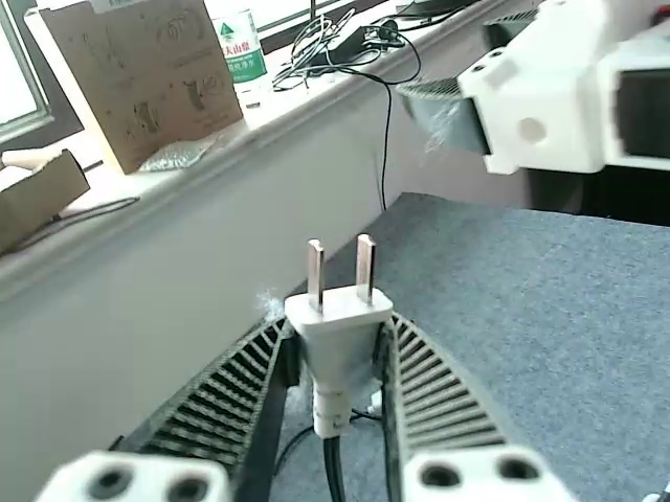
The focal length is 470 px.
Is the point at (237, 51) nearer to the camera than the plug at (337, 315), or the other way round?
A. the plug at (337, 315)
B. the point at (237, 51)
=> A
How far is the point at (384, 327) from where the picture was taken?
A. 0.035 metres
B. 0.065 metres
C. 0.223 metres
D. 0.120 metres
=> D
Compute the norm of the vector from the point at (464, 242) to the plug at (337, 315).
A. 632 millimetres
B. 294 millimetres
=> A
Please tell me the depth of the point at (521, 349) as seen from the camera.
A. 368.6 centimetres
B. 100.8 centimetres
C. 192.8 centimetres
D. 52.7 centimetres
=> D
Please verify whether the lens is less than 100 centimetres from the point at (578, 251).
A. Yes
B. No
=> A
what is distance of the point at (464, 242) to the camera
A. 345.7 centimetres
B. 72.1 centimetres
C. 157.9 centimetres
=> B
